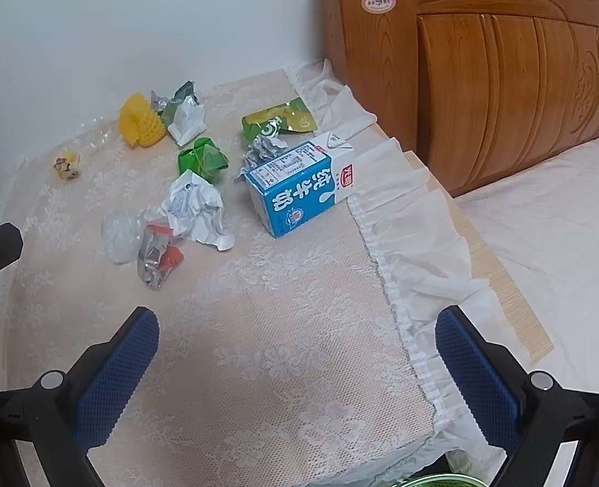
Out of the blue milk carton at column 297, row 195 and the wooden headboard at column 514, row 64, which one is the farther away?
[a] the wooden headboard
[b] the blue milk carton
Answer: [a]
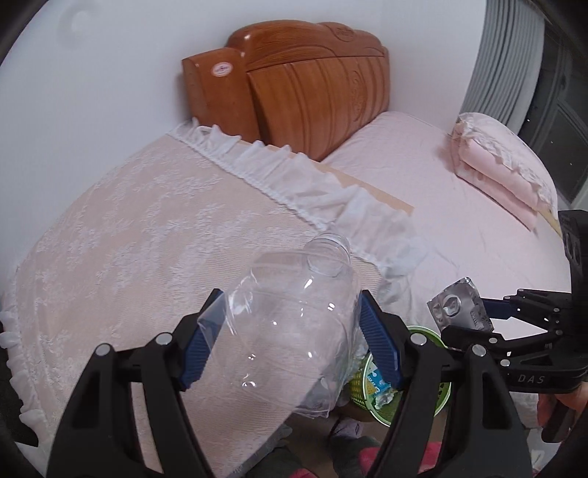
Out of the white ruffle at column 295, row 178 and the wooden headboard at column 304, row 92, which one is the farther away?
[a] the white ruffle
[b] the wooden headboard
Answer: [b]
